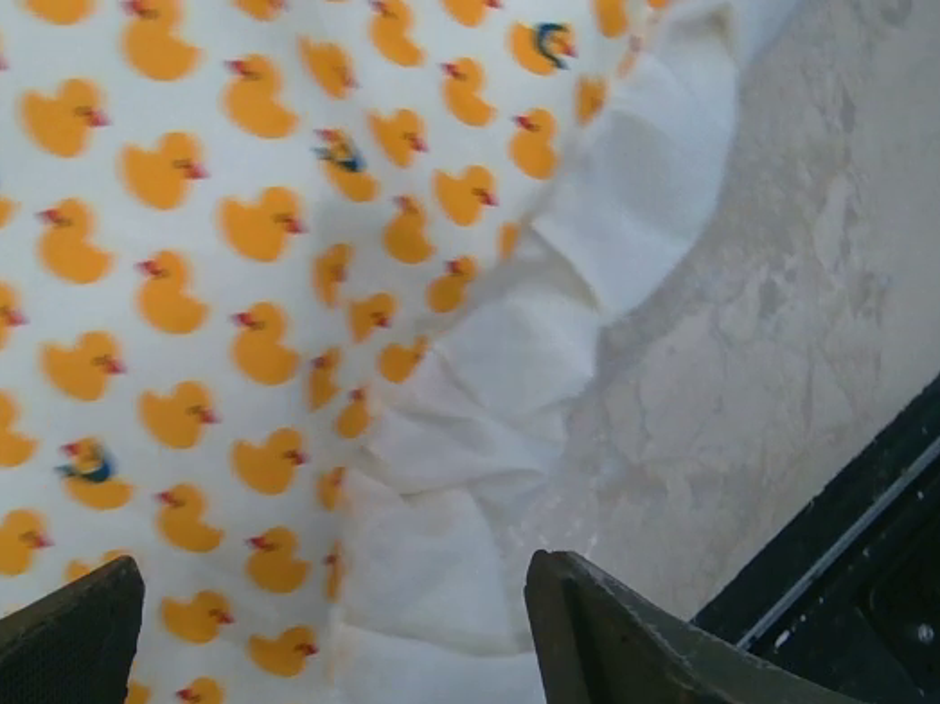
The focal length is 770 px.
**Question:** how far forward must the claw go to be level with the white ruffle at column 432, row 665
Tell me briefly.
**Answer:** It's 15 millimeters.

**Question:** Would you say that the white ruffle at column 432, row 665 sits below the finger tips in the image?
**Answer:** Yes.

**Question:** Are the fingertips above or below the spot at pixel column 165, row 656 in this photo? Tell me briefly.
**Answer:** In the photo, the fingertips are above the spot at pixel column 165, row 656.

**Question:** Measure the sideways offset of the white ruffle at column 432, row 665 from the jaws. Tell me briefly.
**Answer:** 20 millimeters to the right.

